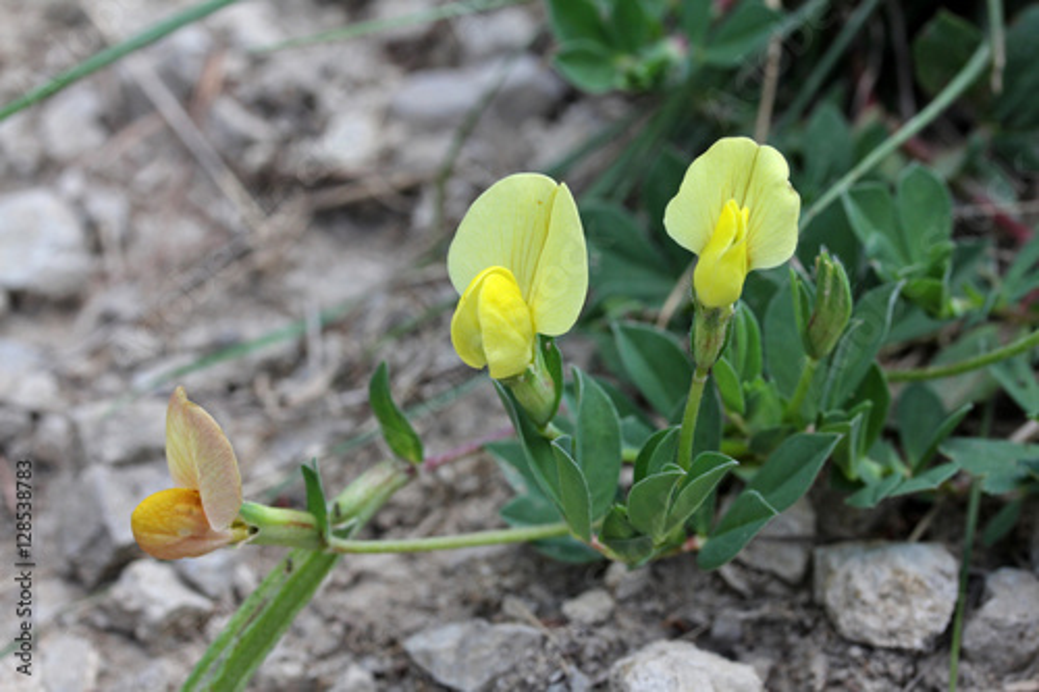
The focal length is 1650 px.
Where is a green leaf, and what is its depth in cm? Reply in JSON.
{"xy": [597, 443], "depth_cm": 24.0}
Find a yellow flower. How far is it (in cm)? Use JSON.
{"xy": [516, 273], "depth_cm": 22.4}
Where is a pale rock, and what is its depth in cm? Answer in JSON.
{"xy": [470, 651], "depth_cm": 25.6}
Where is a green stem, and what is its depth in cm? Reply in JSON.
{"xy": [451, 541], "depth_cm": 24.4}
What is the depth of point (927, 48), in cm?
31.5
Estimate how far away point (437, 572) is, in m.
0.280
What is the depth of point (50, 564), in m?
0.294
